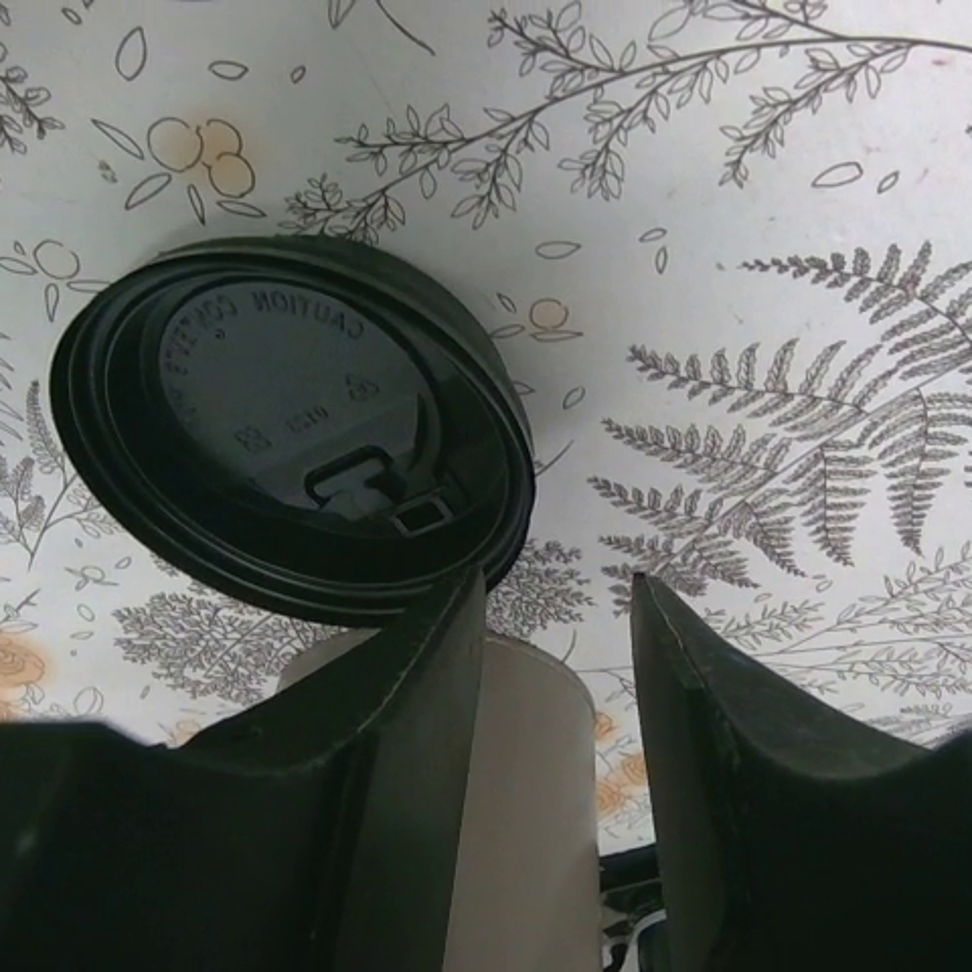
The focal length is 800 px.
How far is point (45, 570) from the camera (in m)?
0.214
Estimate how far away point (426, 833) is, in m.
0.096
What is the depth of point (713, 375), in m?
0.170
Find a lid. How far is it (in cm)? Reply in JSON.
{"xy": [288, 410], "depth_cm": 16.1}
